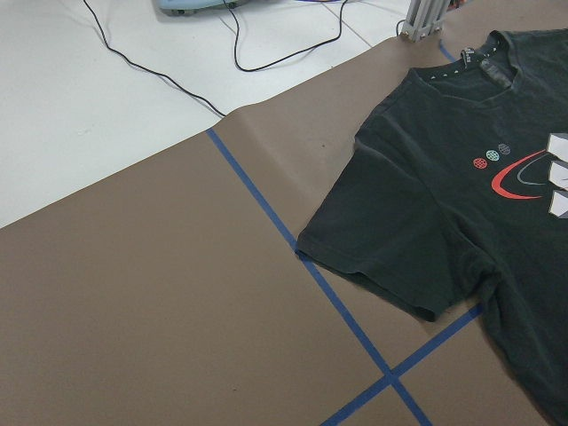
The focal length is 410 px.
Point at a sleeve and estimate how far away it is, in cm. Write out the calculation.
Pixel: (379, 231)
Endpoints: (328, 193), (465, 263)
Apparent span = sqrt((465 - 328)**2 + (263 - 193)**2) = 154 px
Physical span ~ 18.4 cm
Distance = focal length * physical span / apparent span = 410 * 18.4 / 154 = 49.0 cm
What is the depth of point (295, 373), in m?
0.43
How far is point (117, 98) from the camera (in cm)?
75.8
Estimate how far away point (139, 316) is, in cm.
46.3
